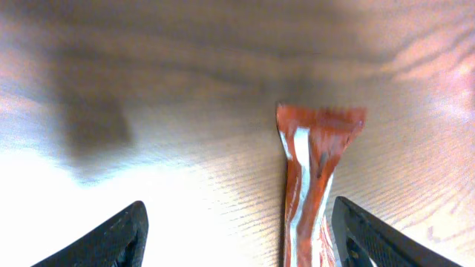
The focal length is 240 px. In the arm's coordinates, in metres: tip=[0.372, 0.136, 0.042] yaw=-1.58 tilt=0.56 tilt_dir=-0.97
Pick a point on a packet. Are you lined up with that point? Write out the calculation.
Packet: at (317, 132)
Going straight down, the gripper lands at: (193, 181)
Error right in the image ≈ 0.091 m
Error up in the image ≈ 0.026 m
Image right, in the arm's axes = (cos(yaw), sin(yaw)) = (cos(-1.58), sin(-1.58)) = (-0.009, -1.000)
Image up, in the arm's axes = (-sin(yaw), cos(yaw)) = (1.000, -0.009)
Move = error right * image right + error up * image up = 0.091 * (-0.009, -1.000) + 0.026 * (1.000, -0.009) = (0.025, -0.091) m
New position = tip + move = (0.372, 0.136) + (0.025, -0.091) = (0.397, 0.045) m
Distance to move = sqrt(0.025^2 + (-0.091)^2) = 0.094 m
Lined up (within 0.02 m)? 0.094 >= 0.02, so no
